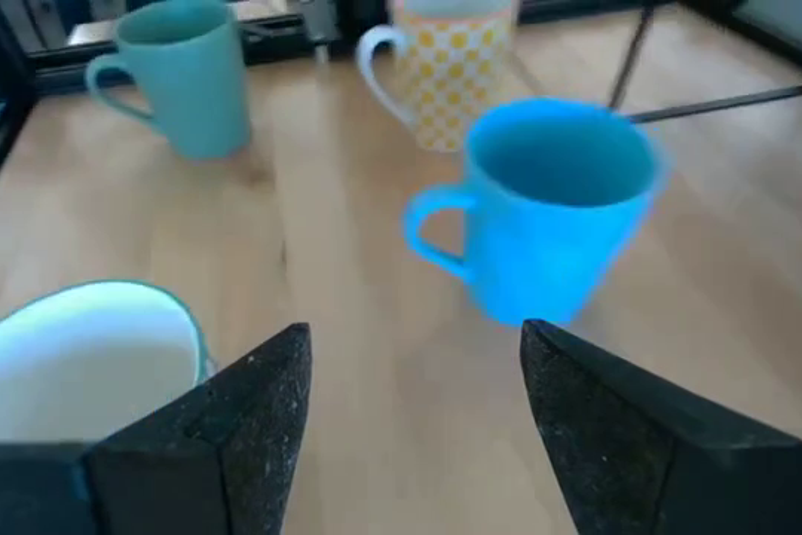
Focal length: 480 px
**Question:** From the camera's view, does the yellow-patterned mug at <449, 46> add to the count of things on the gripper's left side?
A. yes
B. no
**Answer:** B

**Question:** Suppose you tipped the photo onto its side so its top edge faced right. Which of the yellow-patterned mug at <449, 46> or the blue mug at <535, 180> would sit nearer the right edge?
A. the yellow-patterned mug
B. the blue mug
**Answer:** A

